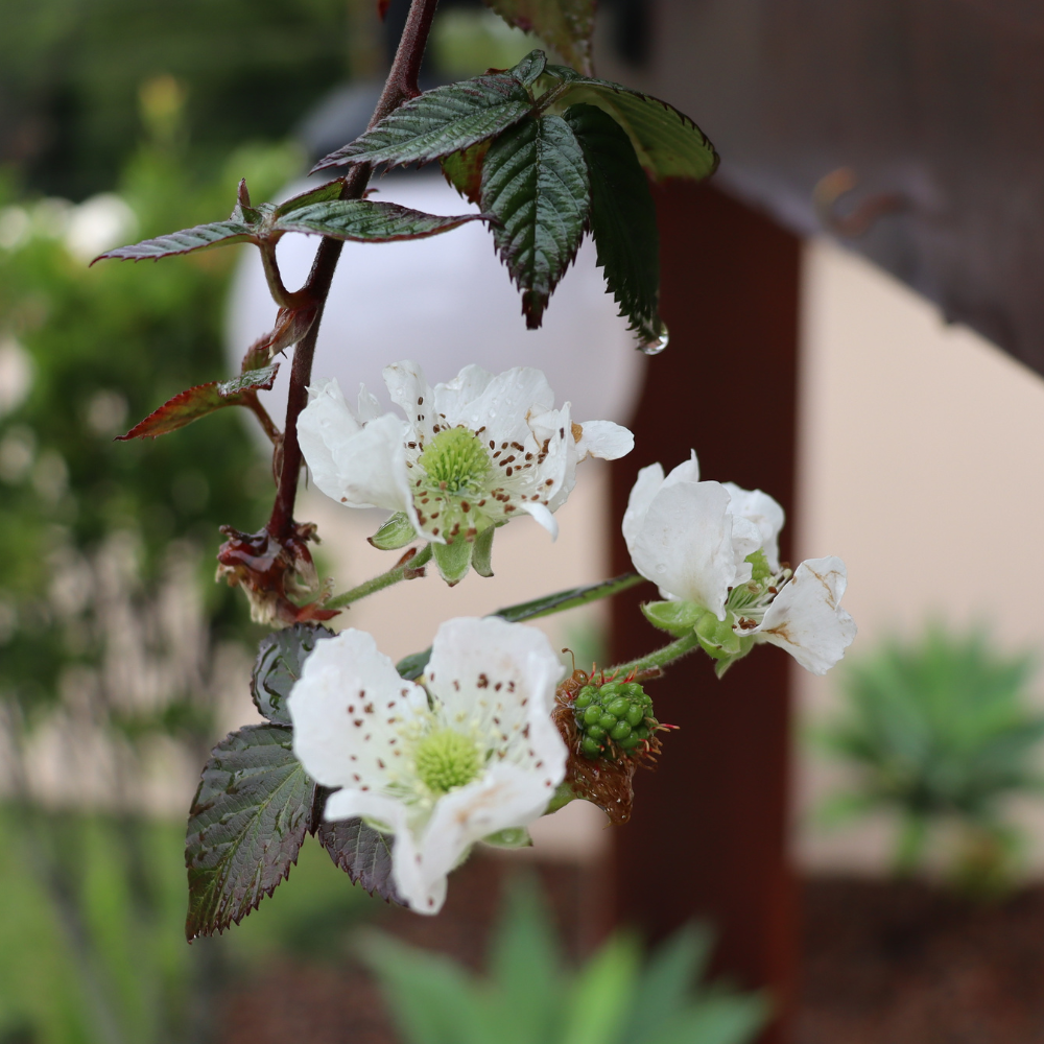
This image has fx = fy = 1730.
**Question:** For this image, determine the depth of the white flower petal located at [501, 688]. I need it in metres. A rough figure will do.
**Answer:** 0.22 m.

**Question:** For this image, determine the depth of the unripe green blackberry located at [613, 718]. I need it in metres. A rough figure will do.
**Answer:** 0.23 m.

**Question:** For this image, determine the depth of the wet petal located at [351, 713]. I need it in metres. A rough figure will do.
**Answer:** 0.21 m.

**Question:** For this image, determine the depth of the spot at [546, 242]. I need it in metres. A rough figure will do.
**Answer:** 0.23 m.

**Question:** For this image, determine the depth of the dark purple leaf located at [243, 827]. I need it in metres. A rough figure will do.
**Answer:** 0.23 m.

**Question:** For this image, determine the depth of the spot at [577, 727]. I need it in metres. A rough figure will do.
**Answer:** 0.23 m.

